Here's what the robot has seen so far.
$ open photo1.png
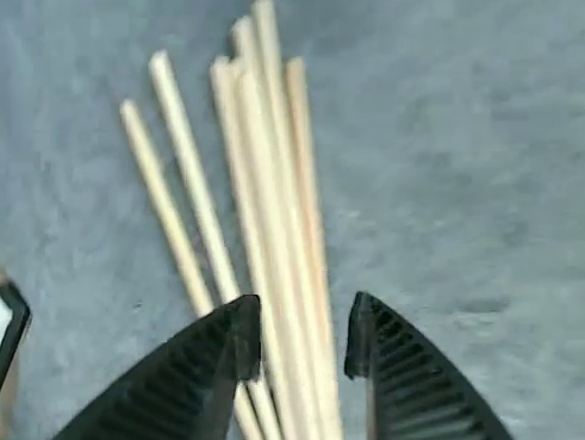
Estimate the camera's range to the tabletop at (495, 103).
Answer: 202 millimeters
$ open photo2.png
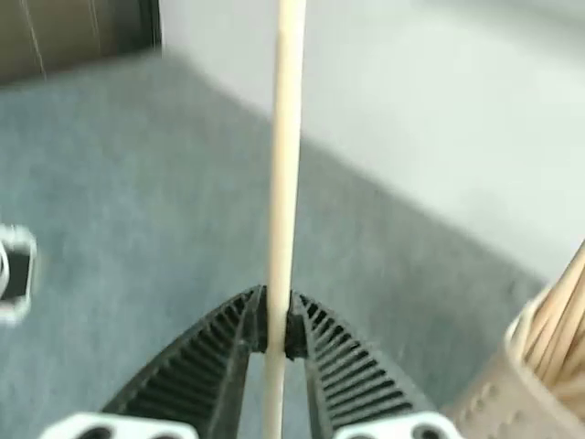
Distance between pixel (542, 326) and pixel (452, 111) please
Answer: 265 millimeters
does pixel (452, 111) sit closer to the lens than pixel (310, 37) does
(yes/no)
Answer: yes
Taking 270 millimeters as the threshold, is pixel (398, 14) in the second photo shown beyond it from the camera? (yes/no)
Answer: yes
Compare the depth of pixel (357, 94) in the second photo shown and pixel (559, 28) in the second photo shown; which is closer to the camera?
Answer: pixel (559, 28) in the second photo shown
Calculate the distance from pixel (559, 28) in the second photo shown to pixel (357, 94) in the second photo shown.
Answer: 213 millimeters
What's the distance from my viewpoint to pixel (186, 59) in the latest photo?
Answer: 686 millimeters
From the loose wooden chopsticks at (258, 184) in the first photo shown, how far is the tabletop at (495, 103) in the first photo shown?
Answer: 95 millimeters
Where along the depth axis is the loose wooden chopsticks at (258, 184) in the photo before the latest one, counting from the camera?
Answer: 203 millimeters
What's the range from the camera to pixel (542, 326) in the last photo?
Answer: 227 millimeters
